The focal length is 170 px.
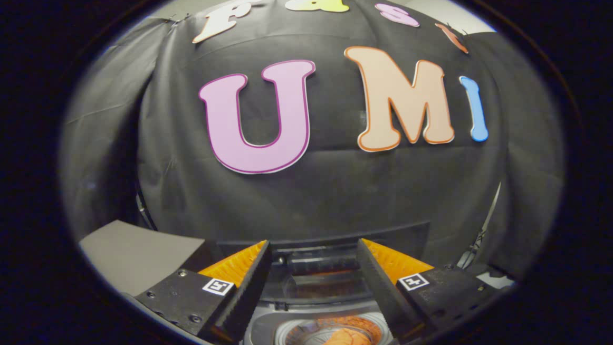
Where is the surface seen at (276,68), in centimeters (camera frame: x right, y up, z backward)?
(-7.5, 28.1, -33.6)

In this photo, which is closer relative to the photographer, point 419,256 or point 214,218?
point 419,256

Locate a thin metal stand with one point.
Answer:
(480, 235)

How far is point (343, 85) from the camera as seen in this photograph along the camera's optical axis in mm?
344

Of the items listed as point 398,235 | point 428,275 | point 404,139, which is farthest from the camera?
point 404,139

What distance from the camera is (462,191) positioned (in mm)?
410

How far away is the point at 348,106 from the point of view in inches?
13.99

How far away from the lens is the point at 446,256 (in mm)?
474

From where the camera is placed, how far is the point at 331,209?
41.5cm

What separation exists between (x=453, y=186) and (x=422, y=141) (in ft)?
0.75

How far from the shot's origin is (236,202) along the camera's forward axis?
41.6 cm

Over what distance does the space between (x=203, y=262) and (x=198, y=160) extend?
12.02 inches

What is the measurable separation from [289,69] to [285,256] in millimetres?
429

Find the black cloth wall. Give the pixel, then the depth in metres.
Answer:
(317,198), 0.410 metres

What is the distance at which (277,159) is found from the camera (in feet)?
1.27

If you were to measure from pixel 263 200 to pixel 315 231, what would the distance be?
16.3 centimetres

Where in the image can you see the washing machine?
(264, 335)

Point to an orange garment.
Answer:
[343, 342]

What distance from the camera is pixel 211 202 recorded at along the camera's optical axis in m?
0.42

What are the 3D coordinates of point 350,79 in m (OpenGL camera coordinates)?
(0.099, 0.249, -0.341)

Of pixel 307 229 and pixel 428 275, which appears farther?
pixel 307 229
